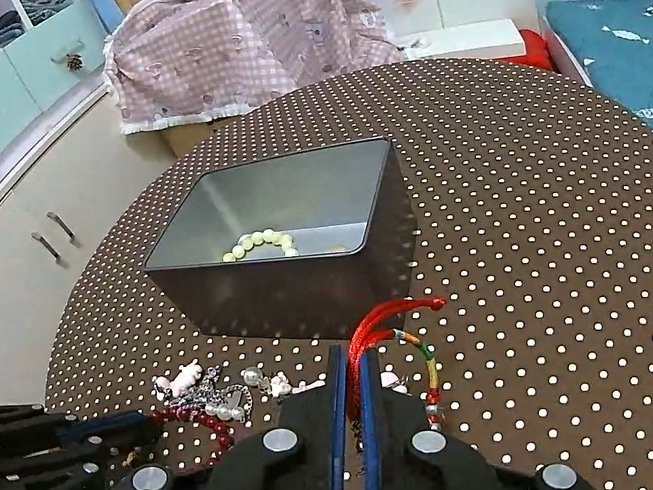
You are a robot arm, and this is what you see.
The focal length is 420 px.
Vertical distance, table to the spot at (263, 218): 0.019 m
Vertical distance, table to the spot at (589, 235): 0.000 m
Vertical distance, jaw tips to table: 0.076 m
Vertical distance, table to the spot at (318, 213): 0.016 m
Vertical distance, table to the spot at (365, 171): 0.046 m
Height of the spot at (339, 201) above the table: 0.024 m
